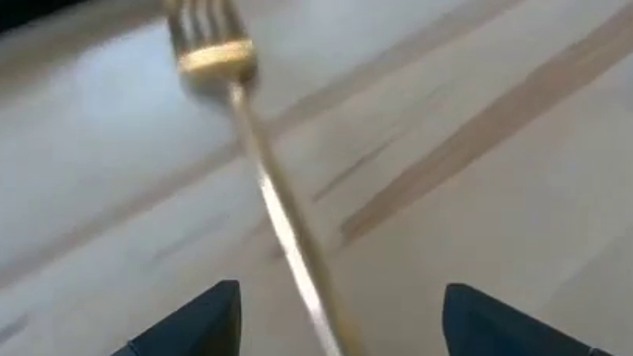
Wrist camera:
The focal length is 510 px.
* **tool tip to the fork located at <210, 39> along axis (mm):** 86
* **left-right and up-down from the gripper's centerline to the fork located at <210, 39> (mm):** left: 43 and up: 56
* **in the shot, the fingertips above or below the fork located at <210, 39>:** below
